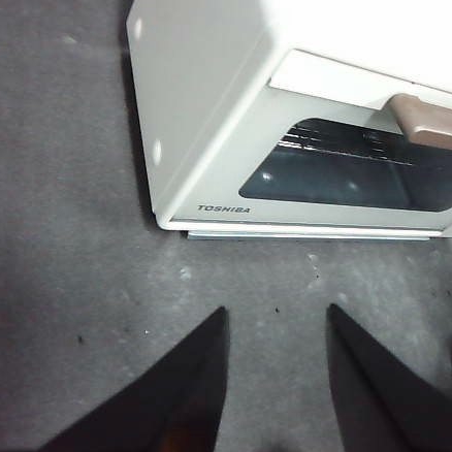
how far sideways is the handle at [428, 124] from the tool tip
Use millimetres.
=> Right 78 millimetres
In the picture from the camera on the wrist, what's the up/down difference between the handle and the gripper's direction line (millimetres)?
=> Up 25 millimetres
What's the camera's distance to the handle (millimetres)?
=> 249 millimetres
